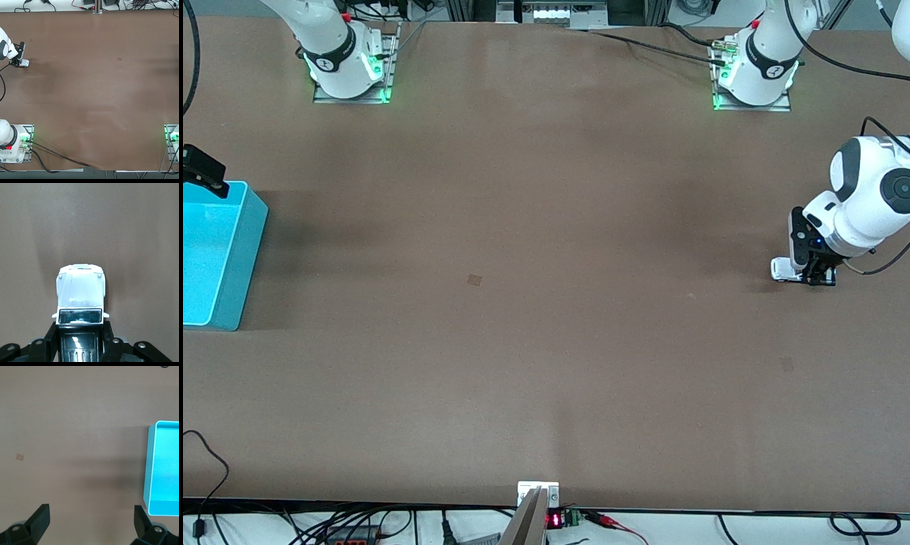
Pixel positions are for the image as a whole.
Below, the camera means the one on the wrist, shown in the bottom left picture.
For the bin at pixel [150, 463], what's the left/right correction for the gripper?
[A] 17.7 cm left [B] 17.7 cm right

B

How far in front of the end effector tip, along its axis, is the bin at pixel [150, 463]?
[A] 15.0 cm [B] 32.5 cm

B

